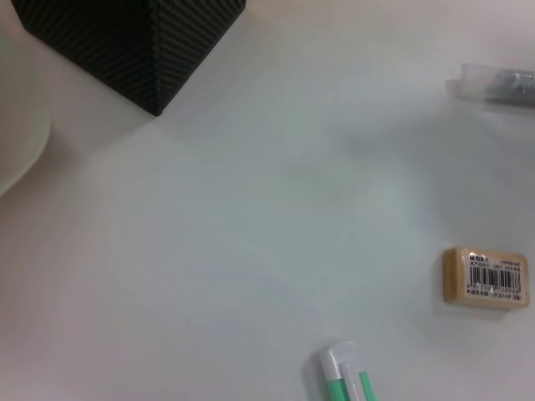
To grasp the small beige rectangular eraser, the gripper must open about 2.3 centimetres.
